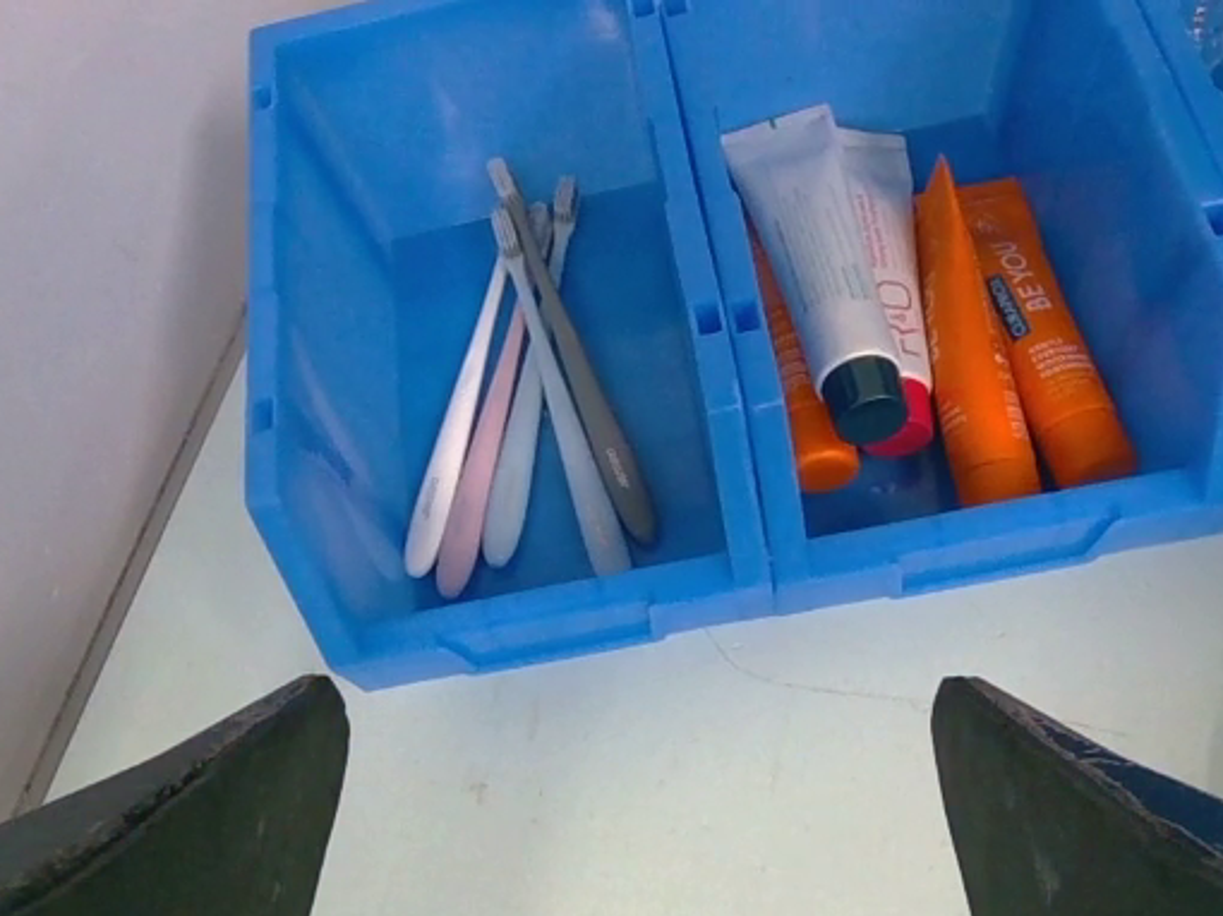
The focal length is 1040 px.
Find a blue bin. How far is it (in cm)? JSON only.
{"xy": [401, 89], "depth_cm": 41.6}
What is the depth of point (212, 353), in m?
0.523
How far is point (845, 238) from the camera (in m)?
0.390
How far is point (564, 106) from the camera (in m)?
0.434
